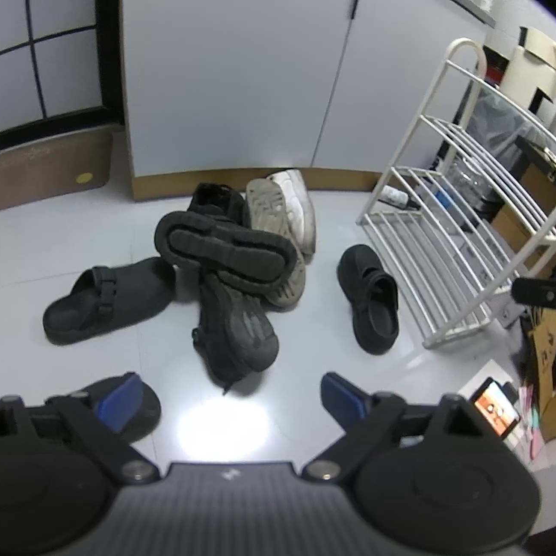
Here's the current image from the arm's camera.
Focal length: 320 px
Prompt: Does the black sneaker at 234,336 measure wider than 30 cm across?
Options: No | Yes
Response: No

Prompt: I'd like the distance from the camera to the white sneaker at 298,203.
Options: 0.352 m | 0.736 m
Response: 0.736 m

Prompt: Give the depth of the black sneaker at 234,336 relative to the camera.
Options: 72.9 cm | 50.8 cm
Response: 50.8 cm

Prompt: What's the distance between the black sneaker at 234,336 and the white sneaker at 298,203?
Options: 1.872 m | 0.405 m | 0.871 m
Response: 0.405 m

